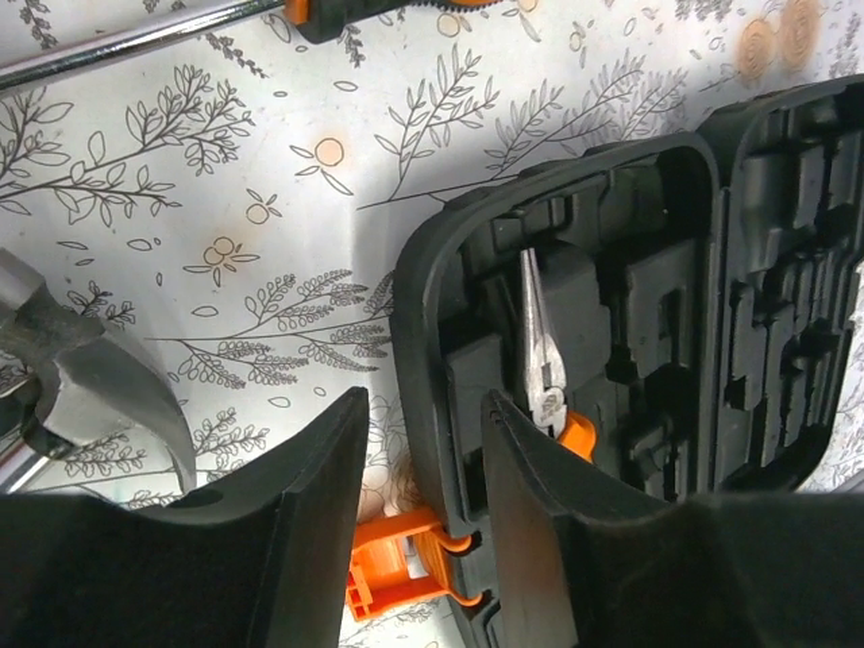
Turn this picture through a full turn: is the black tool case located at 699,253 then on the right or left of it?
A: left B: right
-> B: right
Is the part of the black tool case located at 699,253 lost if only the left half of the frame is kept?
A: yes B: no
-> A: yes
